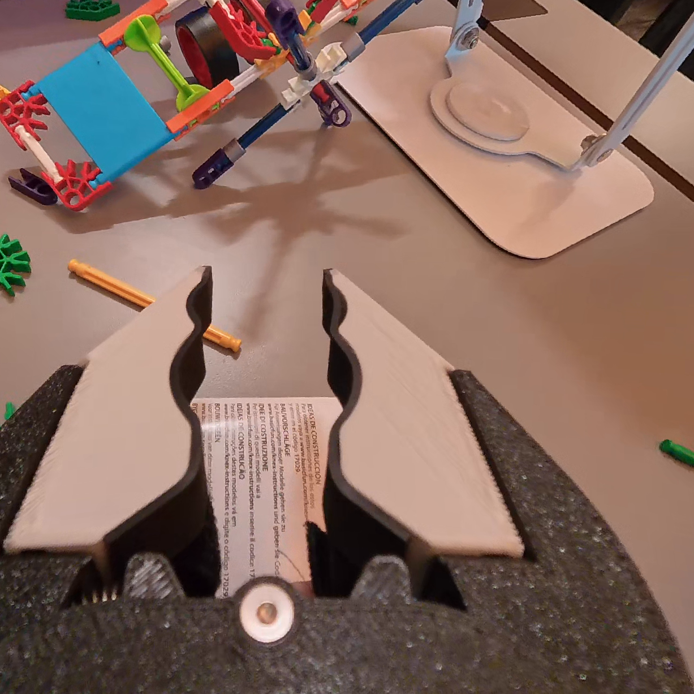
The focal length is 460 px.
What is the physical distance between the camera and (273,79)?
304 millimetres

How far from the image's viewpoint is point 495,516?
0.237ft

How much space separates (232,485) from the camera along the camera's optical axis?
0.157m

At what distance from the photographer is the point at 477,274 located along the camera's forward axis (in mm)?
270

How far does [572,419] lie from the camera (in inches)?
9.48

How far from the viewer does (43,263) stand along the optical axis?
187 mm

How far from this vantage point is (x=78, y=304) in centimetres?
18.4

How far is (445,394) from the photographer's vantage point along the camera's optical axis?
0.092 m

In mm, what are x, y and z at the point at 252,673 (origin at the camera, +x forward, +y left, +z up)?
(48, 10, -33)

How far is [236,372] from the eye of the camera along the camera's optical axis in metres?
0.195
